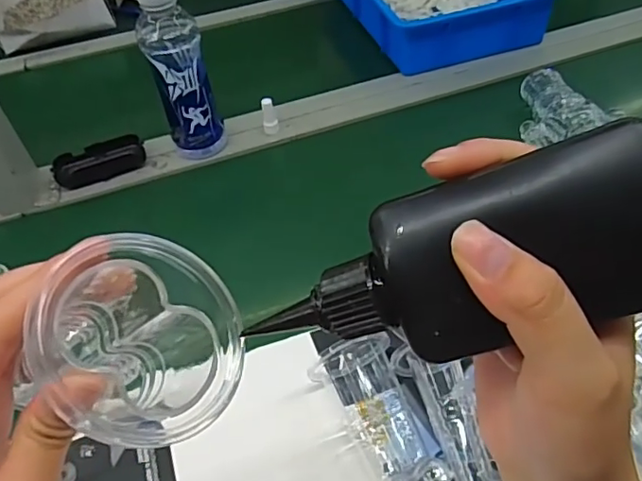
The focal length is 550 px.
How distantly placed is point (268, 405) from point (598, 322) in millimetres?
350

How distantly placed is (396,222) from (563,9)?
154.2cm

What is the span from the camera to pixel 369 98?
0.788 m

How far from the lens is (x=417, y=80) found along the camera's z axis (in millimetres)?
809

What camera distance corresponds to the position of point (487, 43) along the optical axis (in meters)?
0.813

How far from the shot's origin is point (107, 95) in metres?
1.061

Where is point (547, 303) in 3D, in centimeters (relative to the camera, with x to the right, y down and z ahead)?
(6.2, 1.7, 14.9)

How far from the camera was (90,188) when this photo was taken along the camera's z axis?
0.713 m

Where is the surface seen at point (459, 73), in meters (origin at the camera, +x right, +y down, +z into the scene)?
(0.210, -0.254, 0.811)

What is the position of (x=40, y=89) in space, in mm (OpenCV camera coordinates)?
(-501, -274, 1003)

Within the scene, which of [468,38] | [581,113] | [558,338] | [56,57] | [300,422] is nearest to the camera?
[558,338]

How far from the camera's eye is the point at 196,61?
647mm

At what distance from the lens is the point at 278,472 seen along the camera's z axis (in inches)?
17.46

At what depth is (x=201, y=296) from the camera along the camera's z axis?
8.23 inches

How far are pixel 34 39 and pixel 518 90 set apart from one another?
0.812 meters

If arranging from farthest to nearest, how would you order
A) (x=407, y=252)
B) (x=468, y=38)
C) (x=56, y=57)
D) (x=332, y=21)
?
(x=332, y=21)
(x=56, y=57)
(x=468, y=38)
(x=407, y=252)

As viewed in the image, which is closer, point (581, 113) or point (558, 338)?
point (558, 338)

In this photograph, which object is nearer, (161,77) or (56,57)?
(161,77)

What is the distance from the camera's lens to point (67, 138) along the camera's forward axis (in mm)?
1068

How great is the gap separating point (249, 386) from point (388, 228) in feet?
1.108

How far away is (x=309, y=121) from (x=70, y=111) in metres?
0.536

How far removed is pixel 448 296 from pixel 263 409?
33.5cm

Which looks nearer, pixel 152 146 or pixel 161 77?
pixel 161 77
